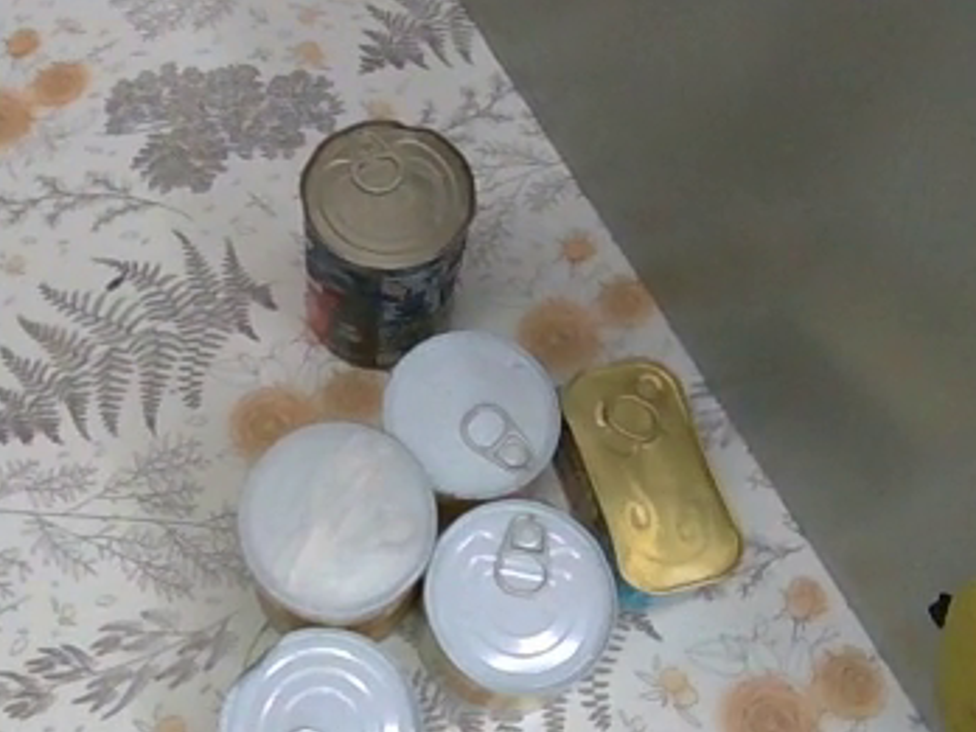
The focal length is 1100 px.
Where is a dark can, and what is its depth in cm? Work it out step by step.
Pixel: (382, 186)
Opposite edges: (307, 249), (464, 239)
Size in the image = sqrt((464 - 307)^2 + (249 - 239)^2) = 157 px
True size ≈ 6.5 cm
Depth = focal length * true size / size in the image = 1100 * 6.5 / 157 = 45.5 cm
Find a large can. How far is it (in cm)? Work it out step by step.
Pixel: (335, 509)
Opposite edges: (327, 627), (346, 424)
Size in the image = sqrt((346 - 327)^2 + (627 - 424)^2) = 204 px
True size ≈ 7.6 cm
Depth = focal length * true size / size in the image = 1100 * 7.6 / 204 = 41.0 cm
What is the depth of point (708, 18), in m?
0.427
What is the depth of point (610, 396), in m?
0.480
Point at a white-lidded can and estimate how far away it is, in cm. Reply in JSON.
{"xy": [321, 727], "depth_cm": 39.8}
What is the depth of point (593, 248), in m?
0.574
